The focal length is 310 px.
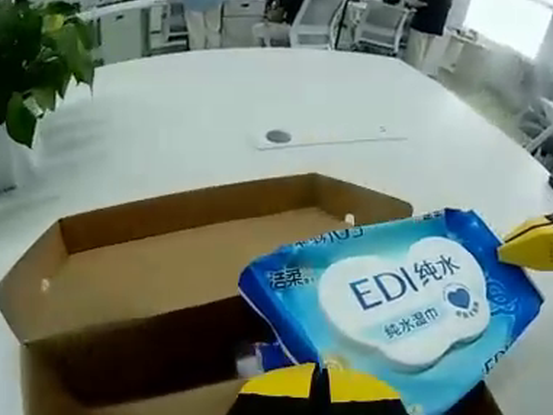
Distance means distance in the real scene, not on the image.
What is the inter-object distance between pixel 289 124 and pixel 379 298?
1.460 ft

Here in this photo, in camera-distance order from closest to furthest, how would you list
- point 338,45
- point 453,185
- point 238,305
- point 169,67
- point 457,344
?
point 457,344, point 238,305, point 453,185, point 169,67, point 338,45

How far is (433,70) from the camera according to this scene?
3.197 meters

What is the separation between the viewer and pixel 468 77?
3457 millimetres

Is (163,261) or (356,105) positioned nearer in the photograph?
(163,261)

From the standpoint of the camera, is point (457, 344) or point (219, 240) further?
point (219, 240)

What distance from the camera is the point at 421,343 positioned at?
118 mm

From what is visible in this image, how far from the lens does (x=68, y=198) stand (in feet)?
1.200

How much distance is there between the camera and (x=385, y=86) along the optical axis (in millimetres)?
764

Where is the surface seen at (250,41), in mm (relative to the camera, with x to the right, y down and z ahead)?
(-295, -1568, 2591)

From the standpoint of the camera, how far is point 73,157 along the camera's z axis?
433 millimetres

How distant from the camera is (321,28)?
217.4cm

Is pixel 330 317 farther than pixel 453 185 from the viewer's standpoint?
No

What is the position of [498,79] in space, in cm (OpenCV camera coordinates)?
(310.8, -194.6, 327.0)

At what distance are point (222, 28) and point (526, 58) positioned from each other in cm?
388.9

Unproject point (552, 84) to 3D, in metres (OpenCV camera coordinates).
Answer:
(3.473, -1.708, 2.508)

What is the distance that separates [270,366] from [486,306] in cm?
14.9

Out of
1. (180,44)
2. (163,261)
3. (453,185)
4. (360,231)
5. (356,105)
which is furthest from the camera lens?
(180,44)

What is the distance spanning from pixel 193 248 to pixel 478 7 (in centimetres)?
529.7

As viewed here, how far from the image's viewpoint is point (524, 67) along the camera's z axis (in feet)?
9.272

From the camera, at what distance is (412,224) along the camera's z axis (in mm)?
183

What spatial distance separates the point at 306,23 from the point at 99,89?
1.952 meters

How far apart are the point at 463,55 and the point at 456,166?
4.178 meters
